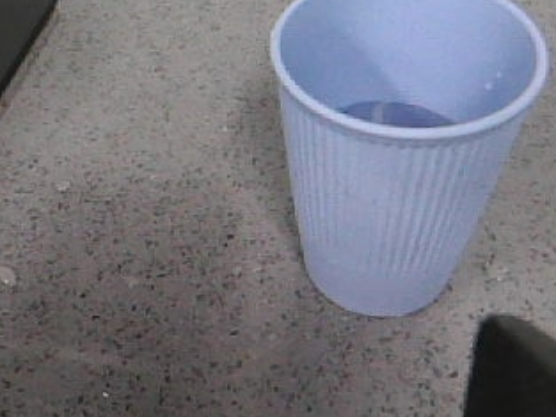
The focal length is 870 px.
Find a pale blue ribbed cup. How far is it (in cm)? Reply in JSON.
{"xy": [427, 54], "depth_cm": 31.2}
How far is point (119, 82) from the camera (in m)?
0.434
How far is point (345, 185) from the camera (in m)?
0.269
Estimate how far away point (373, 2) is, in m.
0.308
